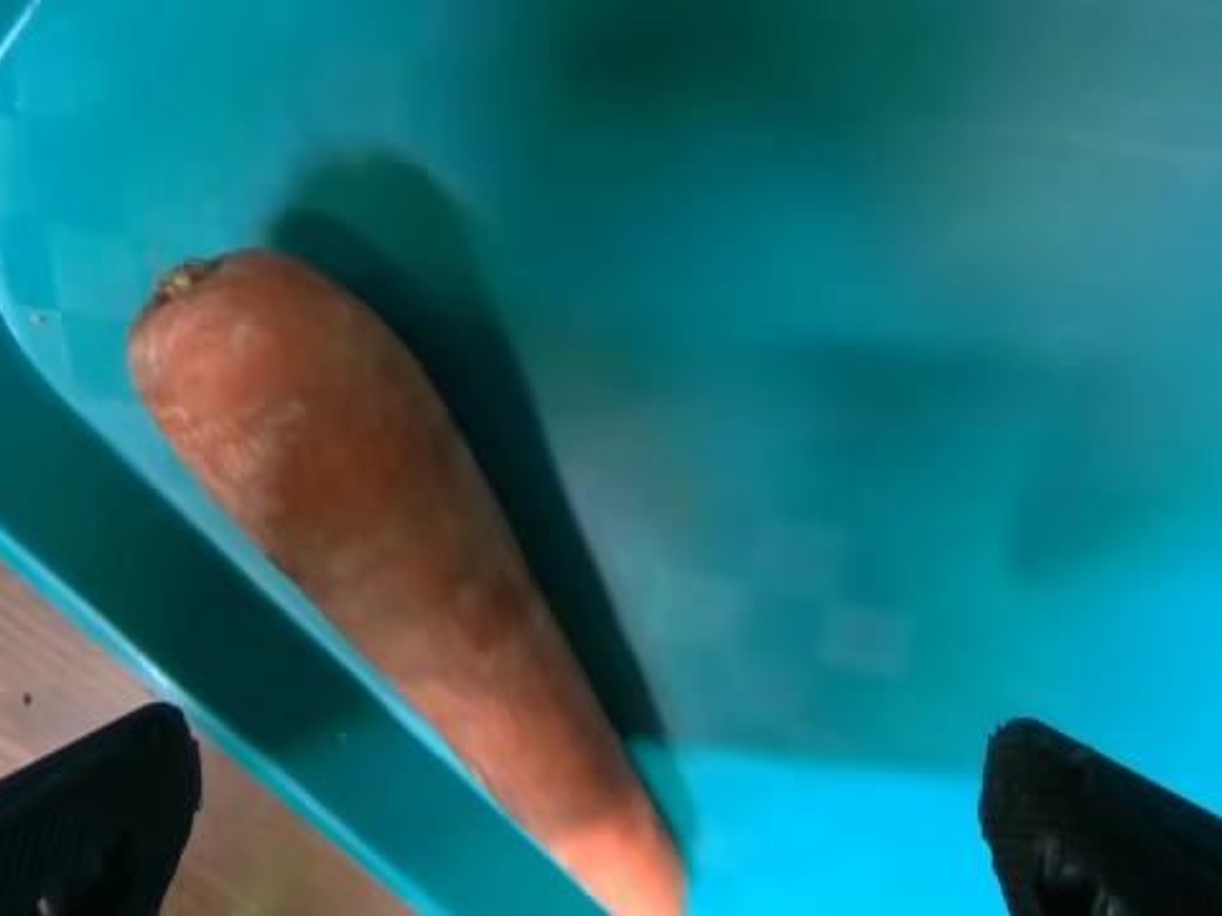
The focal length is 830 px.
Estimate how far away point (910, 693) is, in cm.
12.5
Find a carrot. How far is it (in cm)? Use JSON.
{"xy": [288, 393], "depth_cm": 8.6}
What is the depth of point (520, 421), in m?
0.113
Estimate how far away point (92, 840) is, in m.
0.077
